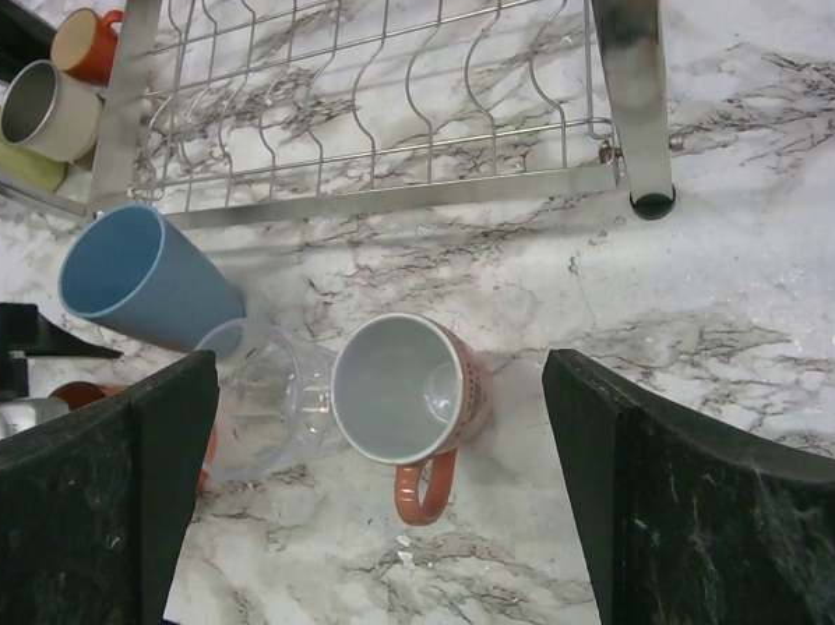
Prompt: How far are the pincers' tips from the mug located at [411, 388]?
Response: Something like 168 mm.

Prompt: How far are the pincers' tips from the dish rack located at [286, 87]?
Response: Something like 359 mm.

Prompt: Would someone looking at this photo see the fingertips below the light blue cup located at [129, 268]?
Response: Yes.

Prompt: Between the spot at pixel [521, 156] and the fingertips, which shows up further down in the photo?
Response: In the photo, the fingertips appear further down.

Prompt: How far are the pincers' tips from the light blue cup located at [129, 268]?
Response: Something like 289 mm.

